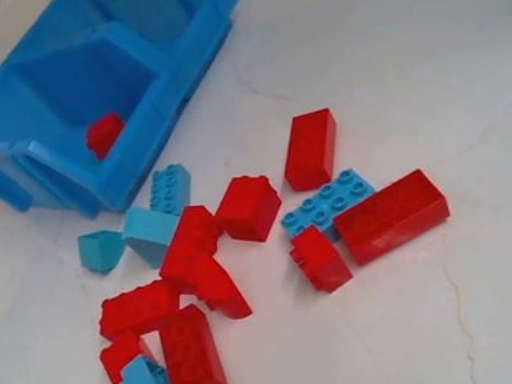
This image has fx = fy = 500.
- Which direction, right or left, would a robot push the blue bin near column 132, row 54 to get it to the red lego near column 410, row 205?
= right
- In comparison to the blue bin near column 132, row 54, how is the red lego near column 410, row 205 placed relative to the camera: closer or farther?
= closer
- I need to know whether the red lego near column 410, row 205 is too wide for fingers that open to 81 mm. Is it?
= No.
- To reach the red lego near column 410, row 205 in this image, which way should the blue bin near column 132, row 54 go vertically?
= down
